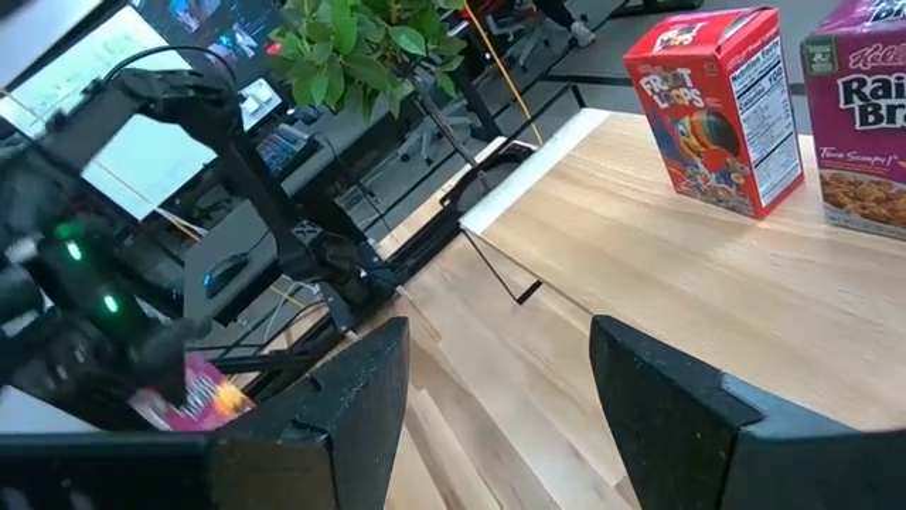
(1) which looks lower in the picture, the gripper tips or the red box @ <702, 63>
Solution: the gripper tips
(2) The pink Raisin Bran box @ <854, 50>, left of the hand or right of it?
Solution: right
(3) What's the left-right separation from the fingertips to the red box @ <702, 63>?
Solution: right: 0.119 m
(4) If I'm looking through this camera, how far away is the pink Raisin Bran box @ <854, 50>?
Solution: 0.192 m
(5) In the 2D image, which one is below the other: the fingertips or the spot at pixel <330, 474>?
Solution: the spot at pixel <330, 474>
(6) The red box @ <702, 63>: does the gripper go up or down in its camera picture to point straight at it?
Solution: up
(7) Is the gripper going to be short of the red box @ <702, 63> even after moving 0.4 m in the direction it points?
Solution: no
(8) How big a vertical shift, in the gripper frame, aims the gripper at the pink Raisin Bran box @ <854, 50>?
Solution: up: 0.069 m
